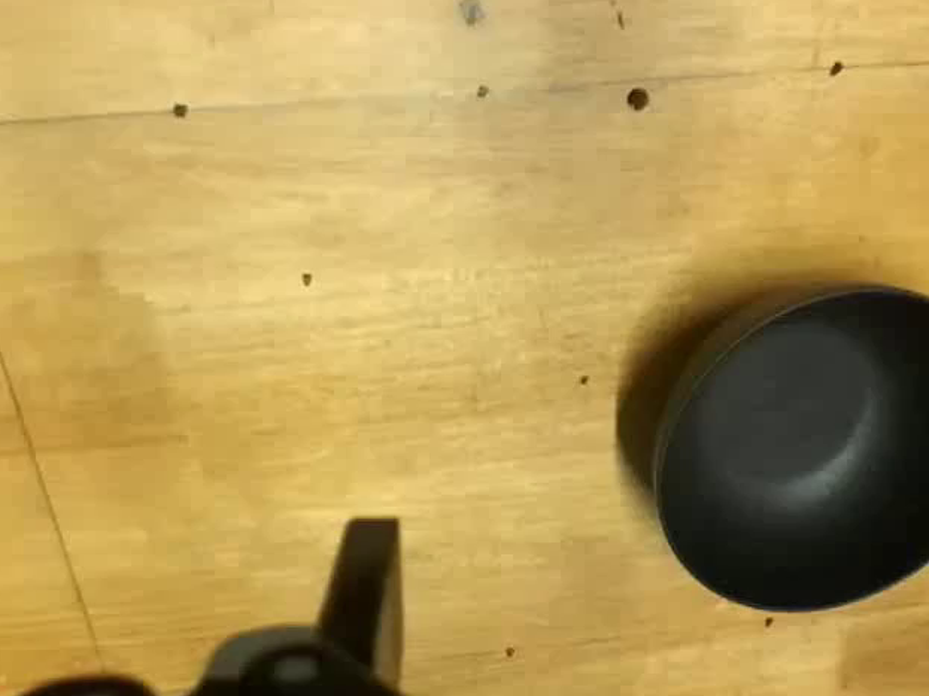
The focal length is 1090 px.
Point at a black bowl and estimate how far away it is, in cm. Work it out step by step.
Position in the image: (835, 422)
Opposite edges: (810, 295), (852, 601)
Size in pixels = sqrt((852 - 810)**2 + (601 - 295)**2) = 309 px
Actual size ~ 16.0 cm
Distance from the camera = focal length * actual size / size in pixels = 1090 * 16.0 / 309 = 56.4 cm
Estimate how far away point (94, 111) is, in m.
0.449
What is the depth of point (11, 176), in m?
0.457
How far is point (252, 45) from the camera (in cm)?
44.5
